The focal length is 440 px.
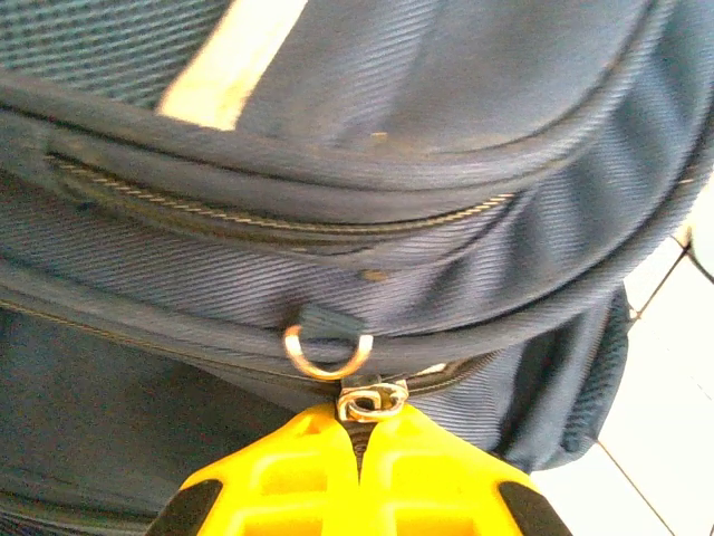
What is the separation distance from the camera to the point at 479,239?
0.243 ft

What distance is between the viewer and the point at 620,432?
0.806ft

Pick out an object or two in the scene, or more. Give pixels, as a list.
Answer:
- small metal ring [326,352]

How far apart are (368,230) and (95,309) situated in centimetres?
4.7

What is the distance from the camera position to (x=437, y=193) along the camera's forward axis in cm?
6.5

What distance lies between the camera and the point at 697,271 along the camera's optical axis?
0.338 m

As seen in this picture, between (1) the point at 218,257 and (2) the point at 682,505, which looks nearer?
(1) the point at 218,257

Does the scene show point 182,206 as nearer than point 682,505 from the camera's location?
Yes

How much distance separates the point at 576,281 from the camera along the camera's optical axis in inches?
3.13

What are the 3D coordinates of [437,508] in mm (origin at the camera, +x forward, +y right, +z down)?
(58, 11, 31)

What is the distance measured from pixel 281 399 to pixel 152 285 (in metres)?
0.039

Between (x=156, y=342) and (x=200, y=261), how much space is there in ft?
0.054

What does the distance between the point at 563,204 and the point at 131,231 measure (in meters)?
0.076

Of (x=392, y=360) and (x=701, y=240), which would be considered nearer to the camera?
(x=392, y=360)

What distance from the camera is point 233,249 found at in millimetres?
70

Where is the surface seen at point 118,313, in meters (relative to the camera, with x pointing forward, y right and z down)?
(0.072, -0.039, 0.007)

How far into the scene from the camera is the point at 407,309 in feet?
0.251

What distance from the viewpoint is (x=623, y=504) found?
226mm
